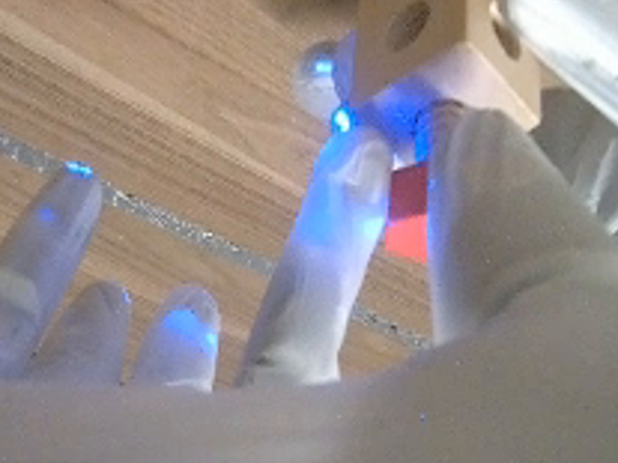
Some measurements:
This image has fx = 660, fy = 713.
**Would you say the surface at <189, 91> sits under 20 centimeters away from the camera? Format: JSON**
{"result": false}

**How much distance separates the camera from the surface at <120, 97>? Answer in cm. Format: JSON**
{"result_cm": 35.0}

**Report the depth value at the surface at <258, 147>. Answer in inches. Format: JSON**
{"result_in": 15.1}

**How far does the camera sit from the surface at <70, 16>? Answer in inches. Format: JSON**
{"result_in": 12.2}

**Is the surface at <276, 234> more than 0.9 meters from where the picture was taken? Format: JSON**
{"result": false}

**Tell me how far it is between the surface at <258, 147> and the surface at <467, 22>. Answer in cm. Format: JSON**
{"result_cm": 24.2}

